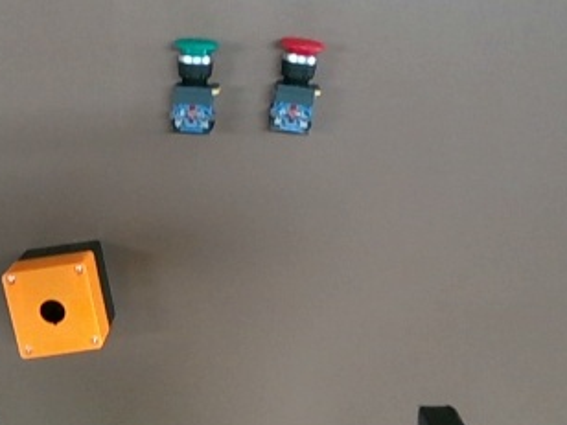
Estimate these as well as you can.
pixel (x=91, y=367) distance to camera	0.687 m.
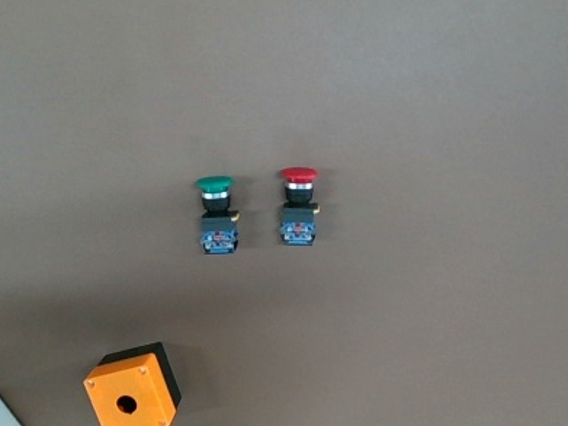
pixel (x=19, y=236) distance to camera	0.640 m.
